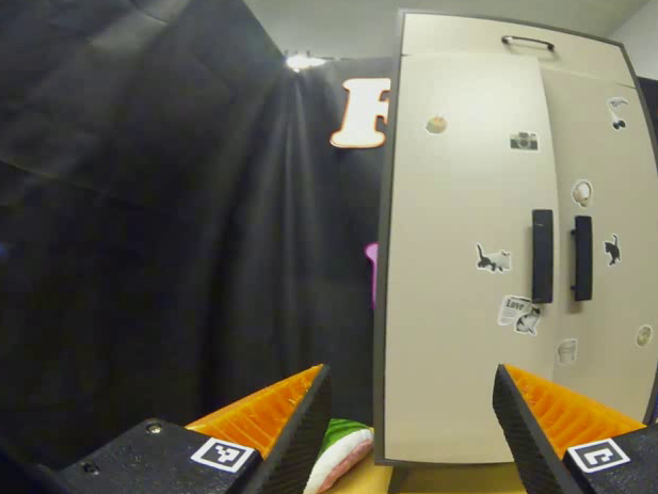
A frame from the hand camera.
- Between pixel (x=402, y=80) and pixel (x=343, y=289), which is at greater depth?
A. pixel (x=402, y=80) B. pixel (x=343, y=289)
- B.
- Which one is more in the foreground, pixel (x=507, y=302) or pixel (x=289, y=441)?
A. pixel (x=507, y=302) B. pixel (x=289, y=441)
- B.
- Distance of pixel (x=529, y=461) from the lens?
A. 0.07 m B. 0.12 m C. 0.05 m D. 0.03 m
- A.
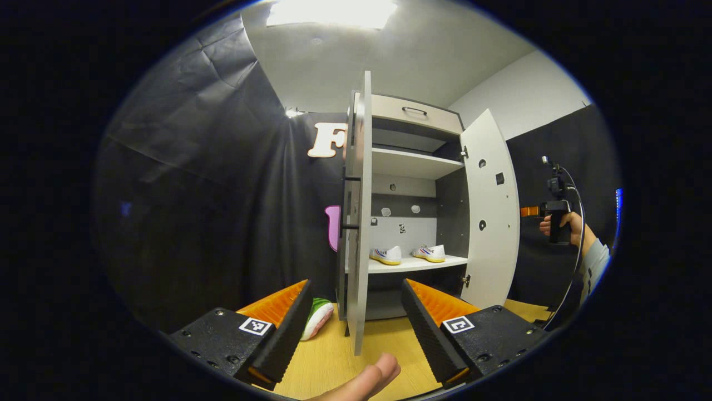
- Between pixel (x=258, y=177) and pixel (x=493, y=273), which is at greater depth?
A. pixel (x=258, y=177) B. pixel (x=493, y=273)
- A.
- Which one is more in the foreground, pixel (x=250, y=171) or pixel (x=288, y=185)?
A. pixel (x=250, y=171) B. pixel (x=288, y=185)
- A.
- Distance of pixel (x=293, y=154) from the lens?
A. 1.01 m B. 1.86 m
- A.
